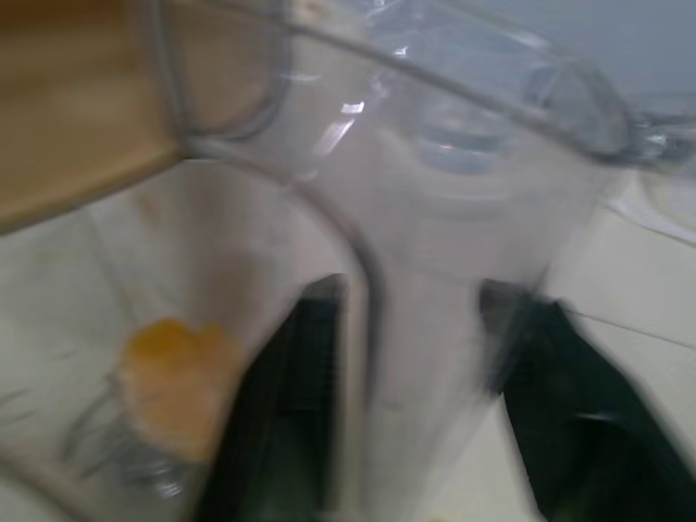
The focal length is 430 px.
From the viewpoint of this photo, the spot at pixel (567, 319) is 7.8 centimetres away.
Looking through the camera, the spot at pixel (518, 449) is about 7.5 centimetres away.
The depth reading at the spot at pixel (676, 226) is 34.6 centimetres.
